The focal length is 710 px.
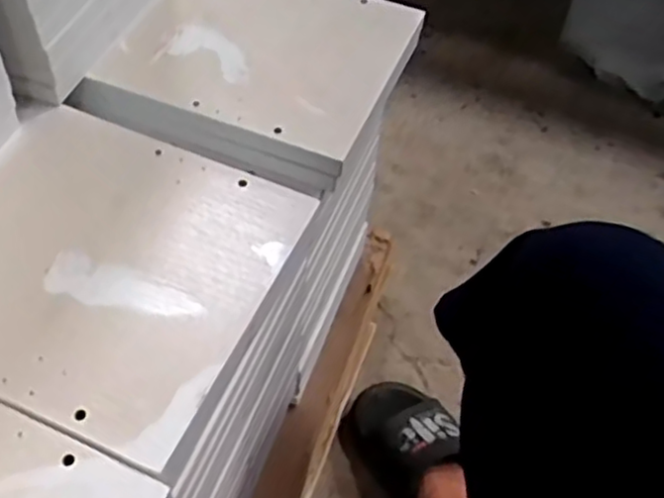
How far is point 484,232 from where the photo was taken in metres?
1.05

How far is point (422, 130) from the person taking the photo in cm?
115.9

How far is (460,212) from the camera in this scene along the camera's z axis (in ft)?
3.47

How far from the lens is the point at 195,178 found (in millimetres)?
459

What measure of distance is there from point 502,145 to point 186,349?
2.939 feet

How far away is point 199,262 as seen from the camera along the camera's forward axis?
417mm

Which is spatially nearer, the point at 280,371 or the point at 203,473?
the point at 203,473

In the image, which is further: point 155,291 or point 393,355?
point 393,355

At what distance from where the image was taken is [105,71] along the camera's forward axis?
513mm

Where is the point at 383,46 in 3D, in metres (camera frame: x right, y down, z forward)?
(0.041, -0.163, 0.565)

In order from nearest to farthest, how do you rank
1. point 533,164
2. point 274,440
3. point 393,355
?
point 274,440, point 393,355, point 533,164

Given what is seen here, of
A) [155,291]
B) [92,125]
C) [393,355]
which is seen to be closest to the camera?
[155,291]

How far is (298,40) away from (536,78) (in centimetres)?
78.1

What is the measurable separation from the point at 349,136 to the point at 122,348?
217 millimetres

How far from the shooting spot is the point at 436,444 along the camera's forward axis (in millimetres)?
744

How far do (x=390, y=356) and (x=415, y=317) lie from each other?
0.216 feet

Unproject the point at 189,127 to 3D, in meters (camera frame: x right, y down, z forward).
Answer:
(-0.104, -0.089, 0.511)

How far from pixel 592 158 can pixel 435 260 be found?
378 millimetres

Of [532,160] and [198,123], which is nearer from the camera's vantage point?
[198,123]

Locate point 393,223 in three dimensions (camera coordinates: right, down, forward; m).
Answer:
(0.088, -0.037, 1.017)

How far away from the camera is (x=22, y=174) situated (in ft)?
1.45

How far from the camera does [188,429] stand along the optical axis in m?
0.36

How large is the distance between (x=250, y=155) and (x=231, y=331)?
0.16 metres
